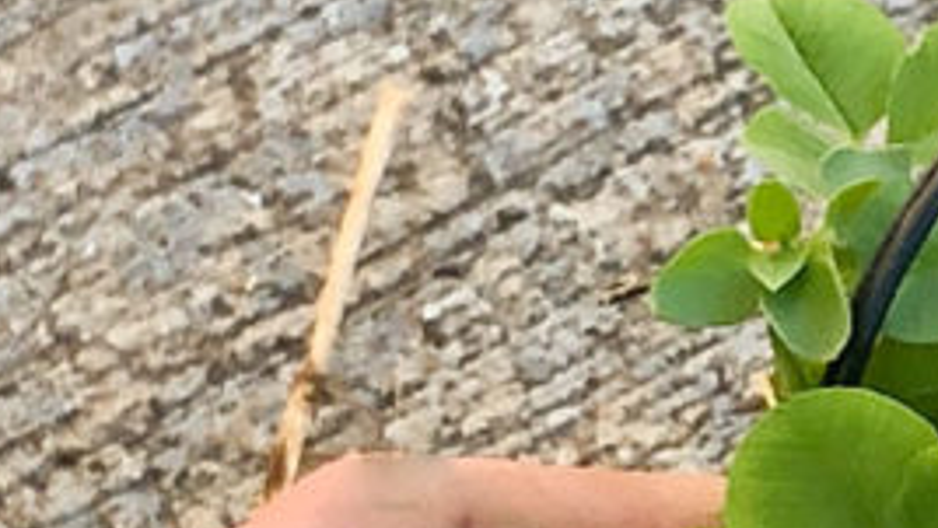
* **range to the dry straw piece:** 35.6 centimetres
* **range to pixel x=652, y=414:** 36.0 centimetres
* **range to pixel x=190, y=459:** 36.1 centimetres
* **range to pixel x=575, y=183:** 36.6 centimetres
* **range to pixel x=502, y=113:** 36.8 centimetres
